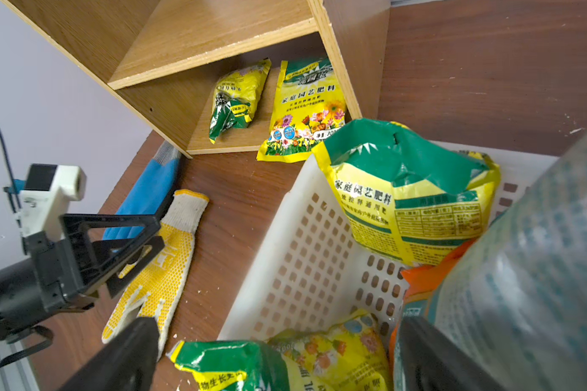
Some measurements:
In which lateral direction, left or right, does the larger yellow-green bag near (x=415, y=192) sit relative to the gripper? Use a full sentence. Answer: To grasp the larger yellow-green bag near (x=415, y=192), the jaws have to slide right.
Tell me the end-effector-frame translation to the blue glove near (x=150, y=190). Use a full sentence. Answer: Using the gripper's own axes, the move from the fingertips to the blue glove near (x=150, y=190) is 7.6 in to the left, 6.2 in down and 14.1 in forward.
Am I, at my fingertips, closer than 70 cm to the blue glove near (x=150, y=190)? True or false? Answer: True
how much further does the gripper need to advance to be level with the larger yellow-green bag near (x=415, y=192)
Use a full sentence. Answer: For the fingertips to be even with the larger yellow-green bag near (x=415, y=192), the arm must advance 3.6 in.
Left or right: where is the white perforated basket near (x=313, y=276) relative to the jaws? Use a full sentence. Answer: In this image, the white perforated basket near (x=313, y=276) sits on the gripper's right.
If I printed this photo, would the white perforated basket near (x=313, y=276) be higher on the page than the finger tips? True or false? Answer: True.
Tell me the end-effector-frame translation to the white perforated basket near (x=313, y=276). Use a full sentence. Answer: The TCP reaches the white perforated basket near (x=313, y=276) after a tool-frame translation of 1.7 in to the right, 3.9 in down and 4.7 in forward.
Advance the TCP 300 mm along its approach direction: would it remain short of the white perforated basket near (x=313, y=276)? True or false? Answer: False
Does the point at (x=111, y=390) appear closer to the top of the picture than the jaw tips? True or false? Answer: False.
